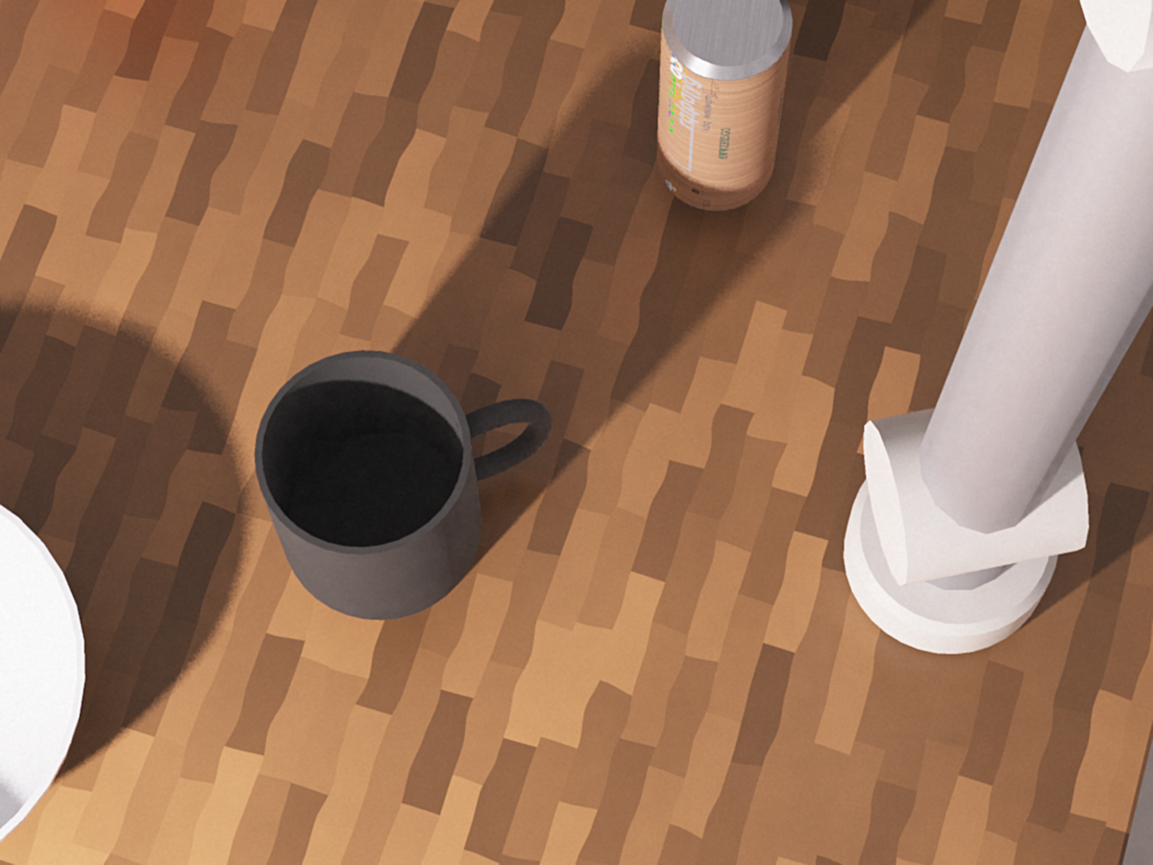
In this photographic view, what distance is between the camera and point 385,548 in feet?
3.44

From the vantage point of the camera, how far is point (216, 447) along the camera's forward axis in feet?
3.82

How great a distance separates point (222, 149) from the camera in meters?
1.21

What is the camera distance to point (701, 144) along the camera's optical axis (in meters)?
1.14

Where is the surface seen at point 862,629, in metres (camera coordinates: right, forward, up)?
(0.121, 1.133, -0.083)

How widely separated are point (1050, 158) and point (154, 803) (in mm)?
537

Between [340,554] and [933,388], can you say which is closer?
[340,554]

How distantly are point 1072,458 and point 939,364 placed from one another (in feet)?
0.52

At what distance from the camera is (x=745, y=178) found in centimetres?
117.0

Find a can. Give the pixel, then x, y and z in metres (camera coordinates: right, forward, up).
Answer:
(721, 98), at (0.059, 1.093, 0.137)

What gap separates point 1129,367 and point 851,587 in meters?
0.16

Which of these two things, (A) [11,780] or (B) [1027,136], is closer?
(A) [11,780]

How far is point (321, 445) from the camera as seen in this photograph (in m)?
1.15

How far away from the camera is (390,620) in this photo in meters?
1.14

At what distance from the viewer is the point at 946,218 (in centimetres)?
119.8

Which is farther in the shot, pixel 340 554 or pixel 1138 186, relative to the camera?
pixel 340 554

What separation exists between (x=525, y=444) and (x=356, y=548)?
0.351ft

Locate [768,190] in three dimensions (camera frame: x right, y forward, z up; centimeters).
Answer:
(8.6, 120.4, 10.9)
